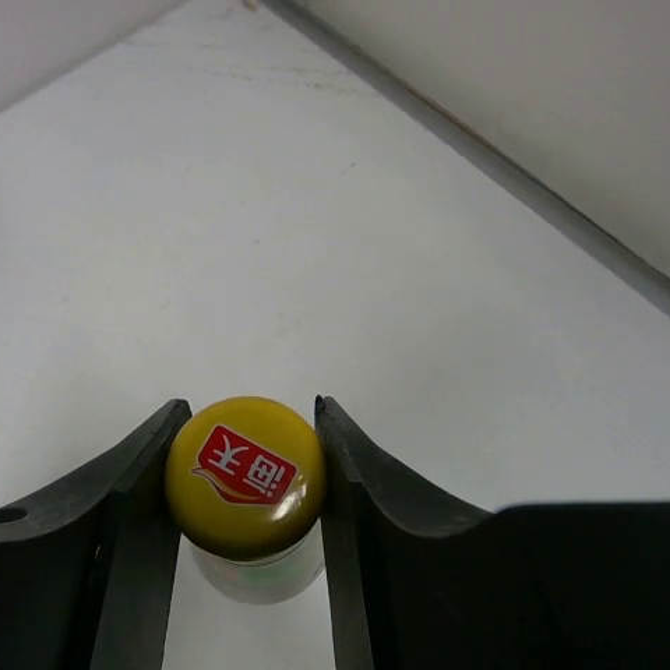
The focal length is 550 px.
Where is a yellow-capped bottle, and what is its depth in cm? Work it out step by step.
Position in the image: (244, 471)
Opposite edges: (168, 499), (323, 499)
Apparent span = 323 - 168 = 155 px
Actual span: about 3.1 cm
Depth = focal length * actual span / apparent span = 550 * 3.1 / 155 = 11.0 cm
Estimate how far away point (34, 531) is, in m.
0.064
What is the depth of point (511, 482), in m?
0.295
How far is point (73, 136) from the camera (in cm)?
48.1
